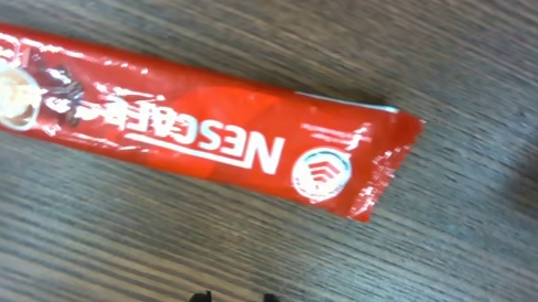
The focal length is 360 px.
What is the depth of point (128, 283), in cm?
12.9
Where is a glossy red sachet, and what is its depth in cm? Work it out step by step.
Location: (175, 118)
Endpoints: (131, 161), (154, 57)
Span in the image = √((154 − 131)² + (161 − 57)²) = 107 px
True span ≈ 3.0 cm
Distance from the camera = focal length × true span ÷ span in the image = 360 × 3.0 ÷ 107 = 10.1 cm
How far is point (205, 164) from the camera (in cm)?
10.0
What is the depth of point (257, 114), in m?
0.092
